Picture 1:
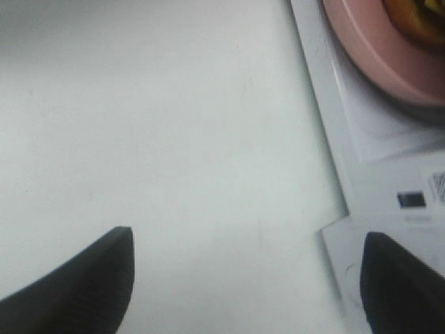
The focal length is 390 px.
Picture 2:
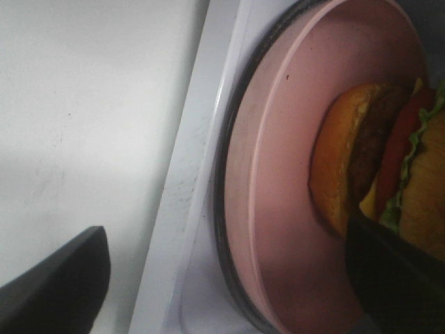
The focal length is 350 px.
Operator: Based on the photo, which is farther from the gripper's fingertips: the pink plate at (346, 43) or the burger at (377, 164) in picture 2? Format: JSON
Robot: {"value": "pink plate"}
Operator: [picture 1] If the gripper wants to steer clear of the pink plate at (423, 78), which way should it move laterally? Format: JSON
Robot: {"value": "left"}
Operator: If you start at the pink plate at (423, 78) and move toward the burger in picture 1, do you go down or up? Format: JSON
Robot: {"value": "up"}
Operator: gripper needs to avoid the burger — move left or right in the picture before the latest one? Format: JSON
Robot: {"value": "left"}
